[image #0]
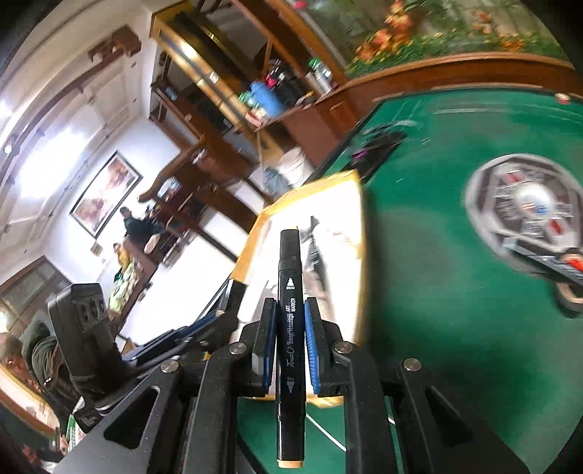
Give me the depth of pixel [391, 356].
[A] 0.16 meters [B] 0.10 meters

[A] 0.16 meters

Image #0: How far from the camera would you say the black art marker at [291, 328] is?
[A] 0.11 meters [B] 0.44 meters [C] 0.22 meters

[A] 0.11 meters

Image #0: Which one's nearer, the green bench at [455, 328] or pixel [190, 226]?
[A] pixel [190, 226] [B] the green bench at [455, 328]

[B] the green bench at [455, 328]

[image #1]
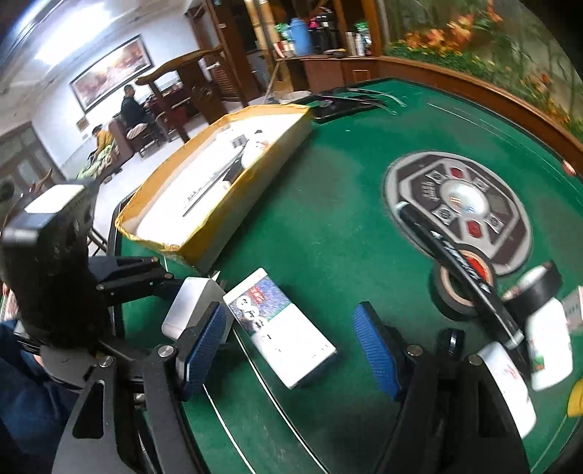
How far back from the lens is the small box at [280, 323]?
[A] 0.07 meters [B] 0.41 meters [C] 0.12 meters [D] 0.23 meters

[C] 0.12 meters

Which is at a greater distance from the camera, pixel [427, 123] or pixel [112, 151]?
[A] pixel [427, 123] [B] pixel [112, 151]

[B] pixel [112, 151]

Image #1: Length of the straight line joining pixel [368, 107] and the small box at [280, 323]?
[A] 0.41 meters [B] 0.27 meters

[A] 0.41 meters

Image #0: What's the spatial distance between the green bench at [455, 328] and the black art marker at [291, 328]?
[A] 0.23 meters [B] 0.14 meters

[B] 0.14 meters

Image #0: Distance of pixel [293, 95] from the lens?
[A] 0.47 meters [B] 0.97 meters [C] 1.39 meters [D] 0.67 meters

[C] 1.39 meters

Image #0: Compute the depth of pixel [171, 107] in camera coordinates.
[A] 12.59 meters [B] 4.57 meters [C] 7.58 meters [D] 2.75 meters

[D] 2.75 meters

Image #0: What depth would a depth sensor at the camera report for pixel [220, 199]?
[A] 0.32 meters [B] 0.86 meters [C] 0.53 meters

[B] 0.86 meters

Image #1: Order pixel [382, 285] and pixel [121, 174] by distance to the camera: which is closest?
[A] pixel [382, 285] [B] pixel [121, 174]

[A] pixel [382, 285]

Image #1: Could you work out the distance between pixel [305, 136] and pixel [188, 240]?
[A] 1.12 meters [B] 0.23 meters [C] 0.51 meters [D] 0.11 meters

[B] 0.23 meters

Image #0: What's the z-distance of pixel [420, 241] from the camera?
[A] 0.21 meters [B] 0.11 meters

[A] 0.21 meters

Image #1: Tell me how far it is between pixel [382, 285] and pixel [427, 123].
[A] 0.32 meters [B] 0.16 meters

[A] 0.32 meters

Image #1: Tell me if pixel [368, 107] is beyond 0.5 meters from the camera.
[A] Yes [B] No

[B] No

